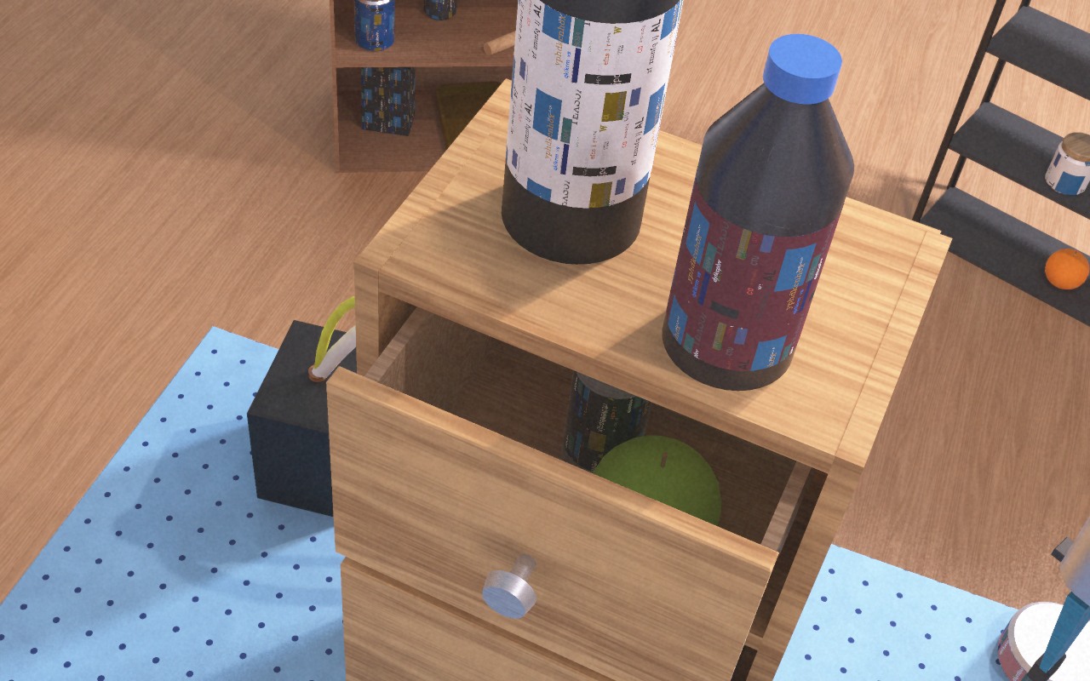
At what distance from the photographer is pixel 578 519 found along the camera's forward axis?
0.655 meters

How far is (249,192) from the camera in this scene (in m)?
2.669

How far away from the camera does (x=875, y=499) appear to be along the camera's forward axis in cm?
229.8

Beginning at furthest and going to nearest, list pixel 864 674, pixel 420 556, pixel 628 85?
pixel 864 674 > pixel 420 556 > pixel 628 85

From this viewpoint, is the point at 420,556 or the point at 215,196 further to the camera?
the point at 215,196

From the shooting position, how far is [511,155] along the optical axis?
0.691 meters

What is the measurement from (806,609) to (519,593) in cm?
58.5

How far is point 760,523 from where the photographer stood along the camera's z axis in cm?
81.8

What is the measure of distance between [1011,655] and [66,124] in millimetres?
2214

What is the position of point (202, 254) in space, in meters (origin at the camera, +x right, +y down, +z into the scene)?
(-0.637, -0.161, 2.548)

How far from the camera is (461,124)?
2.845 m

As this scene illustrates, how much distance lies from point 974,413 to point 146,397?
4.745 feet

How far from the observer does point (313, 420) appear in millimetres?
1132

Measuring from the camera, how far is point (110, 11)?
302.0 centimetres

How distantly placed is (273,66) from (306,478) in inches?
75.94

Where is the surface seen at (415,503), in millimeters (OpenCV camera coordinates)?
(-67, 84, 709)

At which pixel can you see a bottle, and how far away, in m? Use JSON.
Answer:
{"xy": [760, 222], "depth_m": 0.584}

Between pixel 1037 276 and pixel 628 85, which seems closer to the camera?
pixel 628 85
